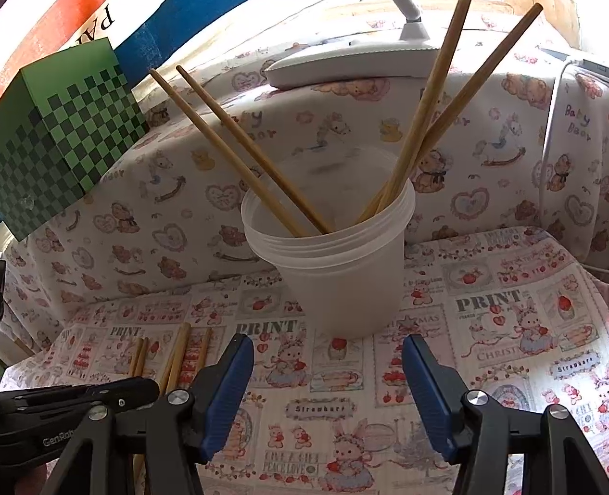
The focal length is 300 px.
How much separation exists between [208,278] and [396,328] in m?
0.187

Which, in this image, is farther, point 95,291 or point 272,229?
point 95,291

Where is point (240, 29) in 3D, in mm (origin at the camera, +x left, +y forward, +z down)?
(66, 225, -211)

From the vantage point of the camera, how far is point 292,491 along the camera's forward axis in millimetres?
127

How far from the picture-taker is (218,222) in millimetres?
239

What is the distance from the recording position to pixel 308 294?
0.549ft

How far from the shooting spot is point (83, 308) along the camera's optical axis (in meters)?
0.329

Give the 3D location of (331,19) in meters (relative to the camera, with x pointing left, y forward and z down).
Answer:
(-0.021, 0.226, -0.225)

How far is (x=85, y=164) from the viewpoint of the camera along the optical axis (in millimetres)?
194

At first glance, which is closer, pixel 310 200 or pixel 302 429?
pixel 302 429

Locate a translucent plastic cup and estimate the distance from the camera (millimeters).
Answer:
(334, 270), 136 millimeters

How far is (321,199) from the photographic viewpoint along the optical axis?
0.213m

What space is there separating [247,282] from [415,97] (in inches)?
8.26

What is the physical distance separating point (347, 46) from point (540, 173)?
7.25 inches

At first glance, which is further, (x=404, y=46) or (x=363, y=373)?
(x=363, y=373)

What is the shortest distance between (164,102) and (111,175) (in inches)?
4.54

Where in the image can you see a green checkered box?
(55, 140)

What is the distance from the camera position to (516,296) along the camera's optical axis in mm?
177

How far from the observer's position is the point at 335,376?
0.591 ft
